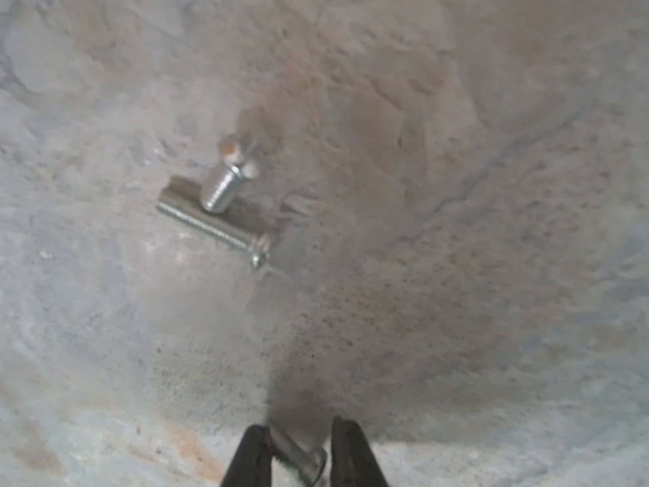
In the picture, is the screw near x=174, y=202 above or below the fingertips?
above

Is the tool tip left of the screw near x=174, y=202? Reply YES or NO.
NO

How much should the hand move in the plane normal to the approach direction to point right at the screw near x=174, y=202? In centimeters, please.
left: 2.4, up: 5.0

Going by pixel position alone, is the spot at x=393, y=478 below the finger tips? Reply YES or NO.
YES

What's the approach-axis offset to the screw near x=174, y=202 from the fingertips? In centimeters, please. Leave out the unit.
0.9

